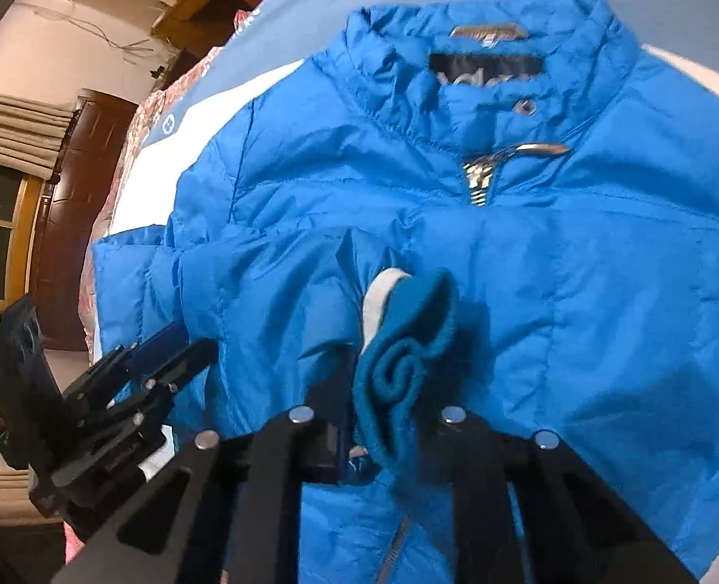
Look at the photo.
**Question:** Is the dark neck label less than 0.2 meters from the camera? Return a boolean. If it isn't there, say "unknown".
**Answer:** True

**Question:** From the camera's point of view, which is nearer: the knit cuff or the spot at pixel (409, 172)? Reply in plain English. If it isn't there, say "unknown".
**Answer:** The knit cuff, it seems.

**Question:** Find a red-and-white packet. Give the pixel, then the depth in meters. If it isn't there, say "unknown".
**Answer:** unknown

